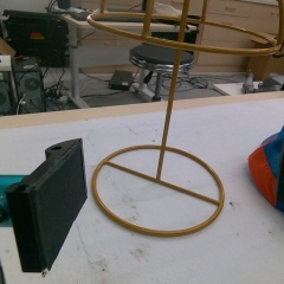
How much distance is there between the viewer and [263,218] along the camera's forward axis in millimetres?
281

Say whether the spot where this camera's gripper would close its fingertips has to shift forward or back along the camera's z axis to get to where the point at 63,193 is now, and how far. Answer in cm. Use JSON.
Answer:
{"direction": "back", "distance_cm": 3.2}

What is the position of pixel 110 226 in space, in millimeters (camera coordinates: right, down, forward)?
(-30, 83, 255)

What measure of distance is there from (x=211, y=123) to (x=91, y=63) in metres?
1.982

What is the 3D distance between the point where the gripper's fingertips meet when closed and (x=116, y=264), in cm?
15.1

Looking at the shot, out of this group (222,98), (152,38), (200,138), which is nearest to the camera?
(152,38)

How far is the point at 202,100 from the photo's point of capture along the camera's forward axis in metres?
0.589

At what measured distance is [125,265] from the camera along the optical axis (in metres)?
0.220

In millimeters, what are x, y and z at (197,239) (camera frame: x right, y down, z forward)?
(54, 96, 249)

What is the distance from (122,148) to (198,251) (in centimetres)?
18.0

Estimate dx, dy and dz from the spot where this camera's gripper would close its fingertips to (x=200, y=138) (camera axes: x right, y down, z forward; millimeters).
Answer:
(82, -11, 314)

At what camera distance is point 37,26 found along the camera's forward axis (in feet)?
8.309

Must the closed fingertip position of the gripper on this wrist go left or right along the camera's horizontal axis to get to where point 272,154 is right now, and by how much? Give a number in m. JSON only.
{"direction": "right", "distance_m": 0.141}

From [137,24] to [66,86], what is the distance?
0.900 meters

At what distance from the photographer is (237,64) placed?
317.6cm

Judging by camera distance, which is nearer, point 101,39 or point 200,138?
point 200,138

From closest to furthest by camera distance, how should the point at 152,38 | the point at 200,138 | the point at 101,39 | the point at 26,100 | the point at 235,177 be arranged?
1. the point at 152,38
2. the point at 235,177
3. the point at 200,138
4. the point at 26,100
5. the point at 101,39

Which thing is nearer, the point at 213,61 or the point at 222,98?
the point at 222,98

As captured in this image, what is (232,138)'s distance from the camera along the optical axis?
0.436 meters

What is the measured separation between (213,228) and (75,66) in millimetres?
1755

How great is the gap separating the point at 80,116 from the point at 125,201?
24.8cm

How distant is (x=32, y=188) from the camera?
65 mm

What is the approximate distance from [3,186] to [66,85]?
232.9cm

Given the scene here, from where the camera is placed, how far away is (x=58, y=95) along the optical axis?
1.972 meters

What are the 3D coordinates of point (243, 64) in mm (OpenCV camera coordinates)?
(1298, -993, 3203)

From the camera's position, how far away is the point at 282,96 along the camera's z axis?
687 millimetres

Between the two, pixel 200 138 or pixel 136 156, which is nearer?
pixel 136 156
